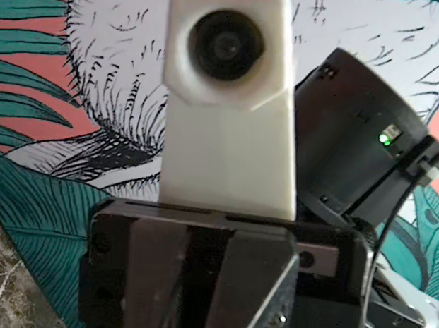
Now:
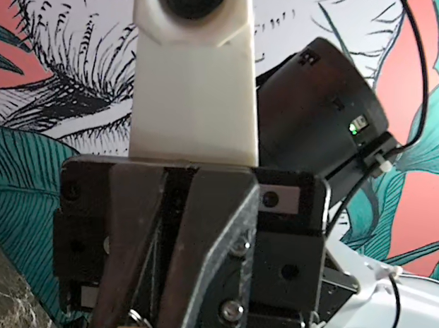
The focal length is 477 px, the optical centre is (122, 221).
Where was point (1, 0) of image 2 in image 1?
[56, 60]
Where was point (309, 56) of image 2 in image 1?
moved
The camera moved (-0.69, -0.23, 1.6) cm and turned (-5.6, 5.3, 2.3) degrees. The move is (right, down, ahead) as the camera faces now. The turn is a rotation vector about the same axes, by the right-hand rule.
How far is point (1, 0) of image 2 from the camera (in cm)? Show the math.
In image 1: (56, 60)
Lens distortion: small, but non-square pixels can throw off triangulation
Estimated depth ≈ 60.5 cm
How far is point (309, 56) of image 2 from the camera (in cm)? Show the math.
In image 1: it moved, so can't triangulate
Estimated depth ≈ 23.7 cm
